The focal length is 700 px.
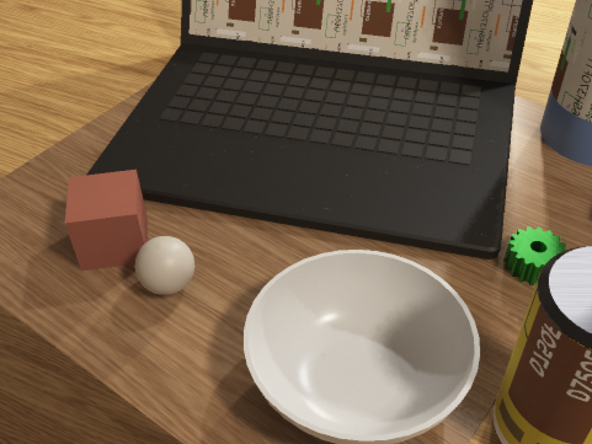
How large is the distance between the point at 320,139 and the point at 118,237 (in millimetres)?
190

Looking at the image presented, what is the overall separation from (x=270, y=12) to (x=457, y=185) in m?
0.26

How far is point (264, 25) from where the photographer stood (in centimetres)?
67.3

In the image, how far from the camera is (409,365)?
430 millimetres

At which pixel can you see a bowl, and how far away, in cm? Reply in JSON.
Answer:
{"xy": [361, 347], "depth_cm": 44.1}

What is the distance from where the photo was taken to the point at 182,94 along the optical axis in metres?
0.63

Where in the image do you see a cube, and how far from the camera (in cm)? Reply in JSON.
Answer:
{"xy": [106, 219], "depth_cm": 46.8}

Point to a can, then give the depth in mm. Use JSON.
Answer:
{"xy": [586, 359], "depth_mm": 307}

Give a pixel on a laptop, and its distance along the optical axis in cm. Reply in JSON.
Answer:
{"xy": [341, 92], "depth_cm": 63.0}

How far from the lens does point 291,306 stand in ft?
1.45

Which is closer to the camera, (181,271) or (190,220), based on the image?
(181,271)

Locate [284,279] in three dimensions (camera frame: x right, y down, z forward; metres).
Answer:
(-0.007, 0.036, 0.435)

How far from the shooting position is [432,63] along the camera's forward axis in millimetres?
647

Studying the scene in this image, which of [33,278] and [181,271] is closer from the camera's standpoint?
[181,271]

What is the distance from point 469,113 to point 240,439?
34.7 cm

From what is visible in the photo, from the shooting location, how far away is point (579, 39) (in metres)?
0.52

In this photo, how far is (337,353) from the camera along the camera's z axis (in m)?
0.44

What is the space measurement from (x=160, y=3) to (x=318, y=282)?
0.47 metres

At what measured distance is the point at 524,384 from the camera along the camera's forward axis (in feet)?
1.15

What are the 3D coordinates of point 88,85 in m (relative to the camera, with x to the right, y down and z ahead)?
(-0.198, -0.130, 0.670)
